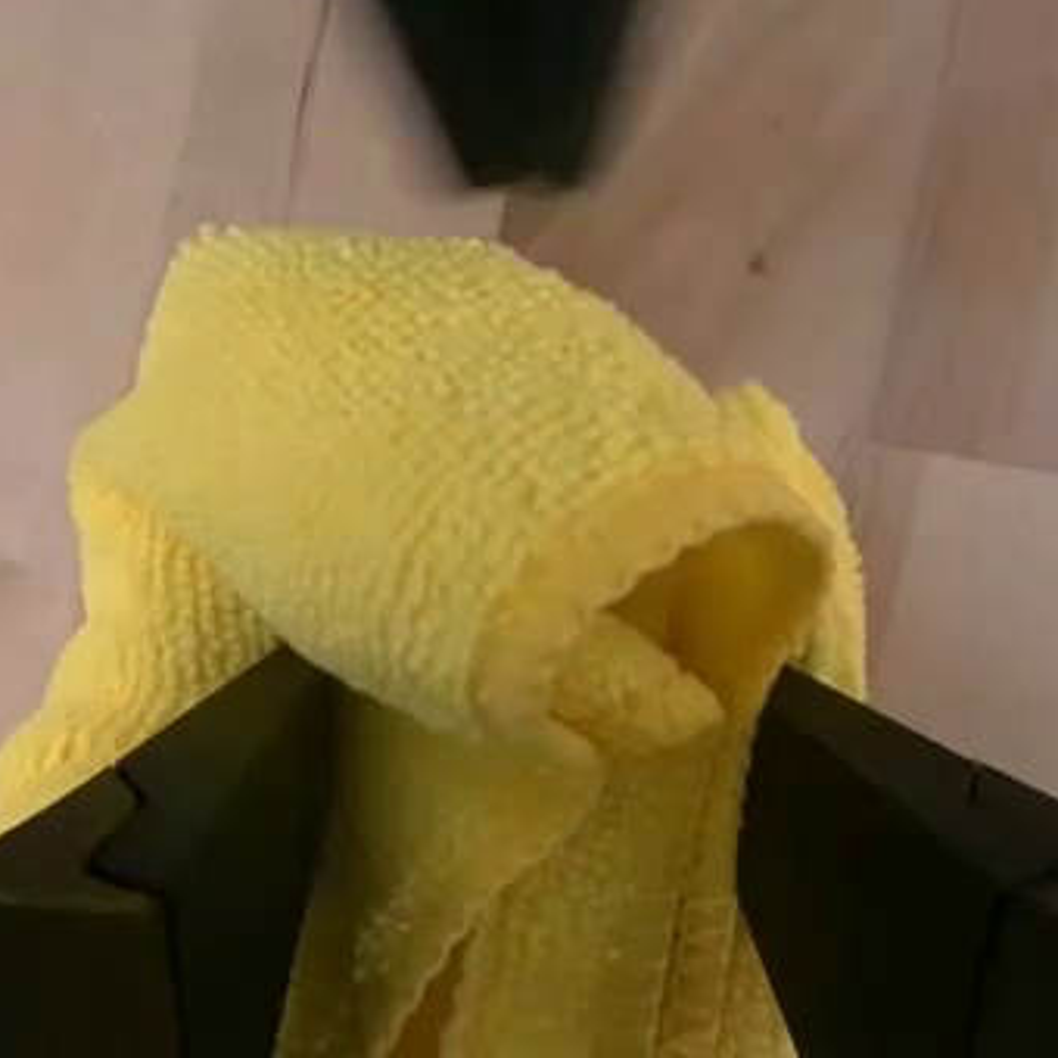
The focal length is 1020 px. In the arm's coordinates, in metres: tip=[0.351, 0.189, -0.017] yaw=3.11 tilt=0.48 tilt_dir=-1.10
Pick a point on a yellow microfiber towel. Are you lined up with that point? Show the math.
Yellow microfiber towel: at (471, 564)
Where the gripper would land: (534, 674)
Gap right in the image ≈ 0.001 m
Gap up in the image ≈ 0.012 m
Image right, in the arm's axes = (cos(yaw), sin(yaw)) = (cos(3.11), sin(3.11)) = (-1.000, 0.032)
Image up, in the arm's axes = (-sin(yaw), cos(yaw)) = (-0.032, -1.000)
Move = gap right × image right + gap up × image up = 0.001 × (-1.000, 0.032) + 0.012 × (-0.032, -1.000) = (-0.001, -0.012) m
Target = tip + move = (0.351, 0.189) + (-0.001, -0.012) = (0.350, 0.177) m
Distance to move = √((-0.001)² + (-0.012)²) = 0.012 m
Lined up (within 0.02 m)? 0.012 < 0.02, so yes
